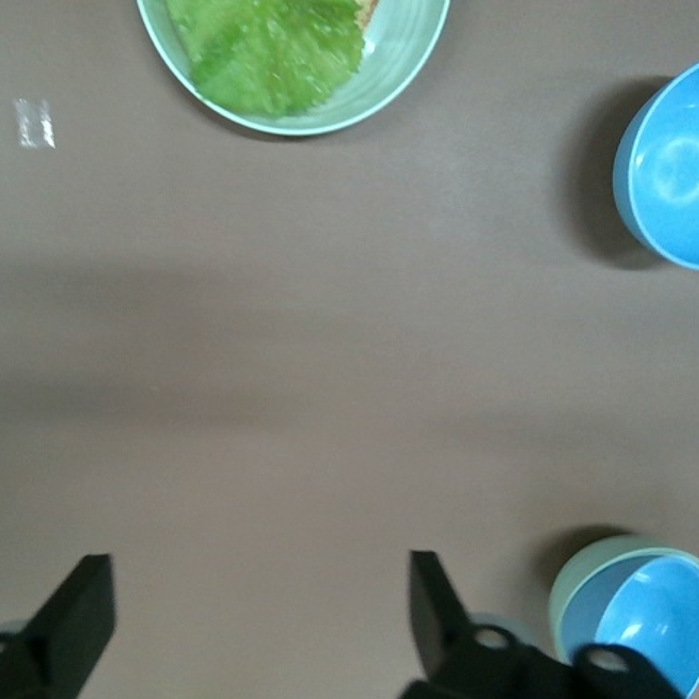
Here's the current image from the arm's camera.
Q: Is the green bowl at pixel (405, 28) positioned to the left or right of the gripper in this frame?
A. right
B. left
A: A
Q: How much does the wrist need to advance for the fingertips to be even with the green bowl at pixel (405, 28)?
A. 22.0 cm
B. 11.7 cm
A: A
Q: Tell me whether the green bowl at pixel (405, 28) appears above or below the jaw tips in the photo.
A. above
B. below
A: A
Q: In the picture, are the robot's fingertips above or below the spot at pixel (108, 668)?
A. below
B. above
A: B
